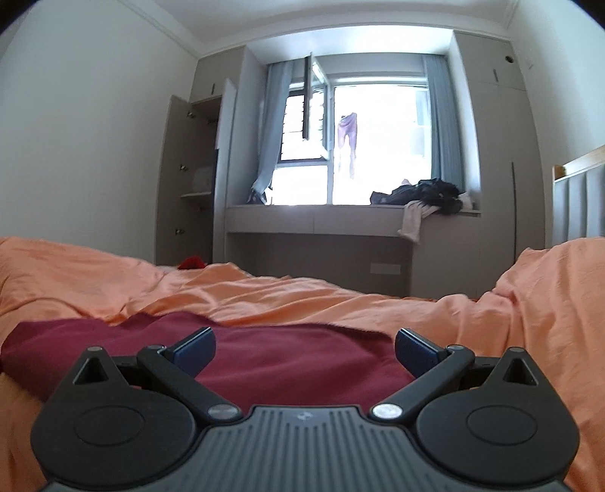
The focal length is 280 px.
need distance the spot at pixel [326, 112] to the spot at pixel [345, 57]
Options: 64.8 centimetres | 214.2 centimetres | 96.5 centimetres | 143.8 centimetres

64.8 centimetres

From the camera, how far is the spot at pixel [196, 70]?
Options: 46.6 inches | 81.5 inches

81.5 inches

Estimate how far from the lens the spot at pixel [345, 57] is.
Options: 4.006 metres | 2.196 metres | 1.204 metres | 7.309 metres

2.196 metres

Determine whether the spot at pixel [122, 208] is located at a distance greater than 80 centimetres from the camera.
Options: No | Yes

Yes

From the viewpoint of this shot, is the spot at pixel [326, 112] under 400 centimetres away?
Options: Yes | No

Yes

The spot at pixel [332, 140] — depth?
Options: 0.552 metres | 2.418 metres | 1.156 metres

2.418 metres

